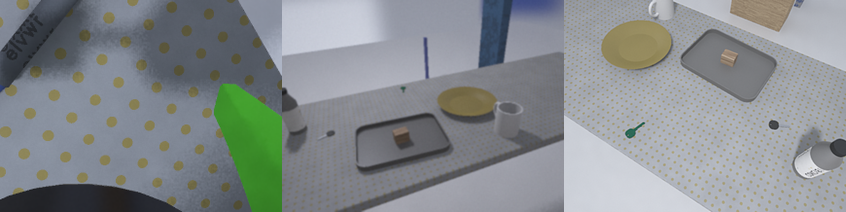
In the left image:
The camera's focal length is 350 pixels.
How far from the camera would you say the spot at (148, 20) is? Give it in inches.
8.0 inches
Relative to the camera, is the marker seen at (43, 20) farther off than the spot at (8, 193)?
no
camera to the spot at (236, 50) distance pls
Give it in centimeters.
22.7 centimeters
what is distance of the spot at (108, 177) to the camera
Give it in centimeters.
22.3 centimeters
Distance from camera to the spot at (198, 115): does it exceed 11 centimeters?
yes
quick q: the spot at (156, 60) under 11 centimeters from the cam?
no
